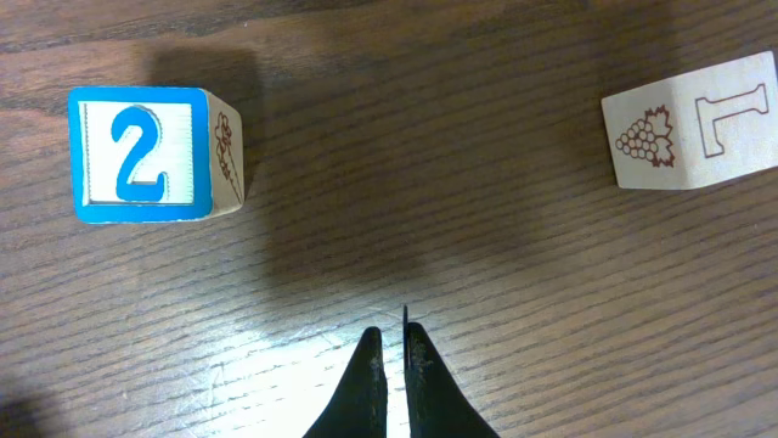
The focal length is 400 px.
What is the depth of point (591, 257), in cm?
13.2
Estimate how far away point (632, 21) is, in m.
0.128
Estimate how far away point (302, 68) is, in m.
0.118
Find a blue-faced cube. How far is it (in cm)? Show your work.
Pixel: (154, 134)
Edges: (154, 88), (157, 221)
Size in pixels = sqrt((157 - 154)**2 + (221 - 88)**2) = 133 px
True size ~ 2.9 cm
Depth = focal length * true size / size in pixels = 400 * 2.9 / 133 = 8.7 cm
